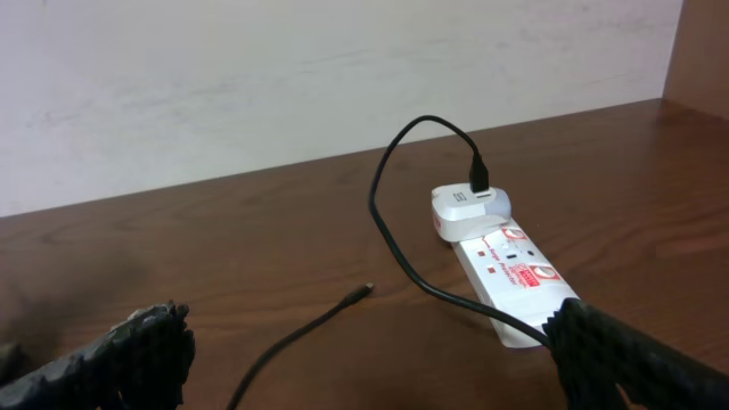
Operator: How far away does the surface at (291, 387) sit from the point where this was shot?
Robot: 10.7 in
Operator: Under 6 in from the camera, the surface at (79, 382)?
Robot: yes
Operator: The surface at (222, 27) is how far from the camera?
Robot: 19.9 in
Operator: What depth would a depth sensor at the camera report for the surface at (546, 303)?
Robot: 10.4 in
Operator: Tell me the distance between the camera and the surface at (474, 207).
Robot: 13.1 in
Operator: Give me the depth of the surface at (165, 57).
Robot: 20.4 in
